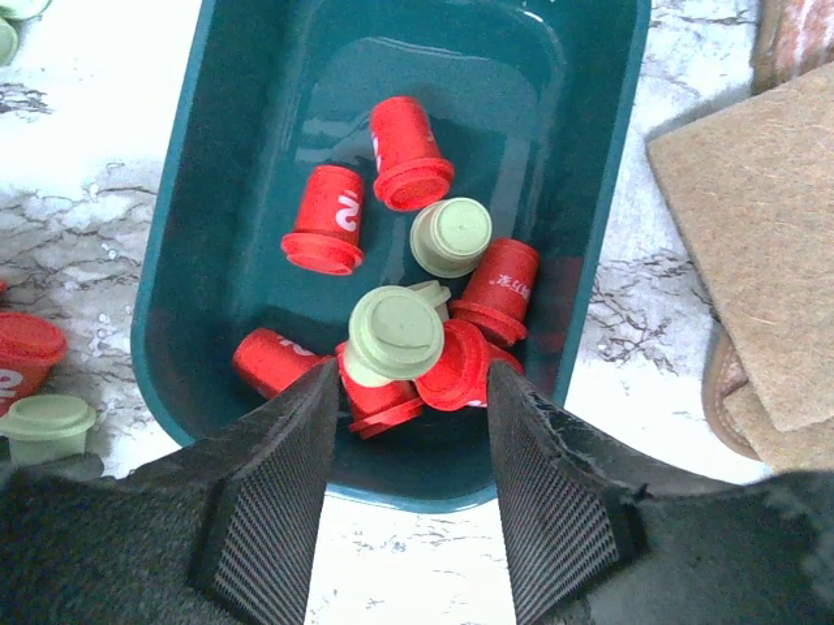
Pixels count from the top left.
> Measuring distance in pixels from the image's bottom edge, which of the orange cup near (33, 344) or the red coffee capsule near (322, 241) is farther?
the red coffee capsule
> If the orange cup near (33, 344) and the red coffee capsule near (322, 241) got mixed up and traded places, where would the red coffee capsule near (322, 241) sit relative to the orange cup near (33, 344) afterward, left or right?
left
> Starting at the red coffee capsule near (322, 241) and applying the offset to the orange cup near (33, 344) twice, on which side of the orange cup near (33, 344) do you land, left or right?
left
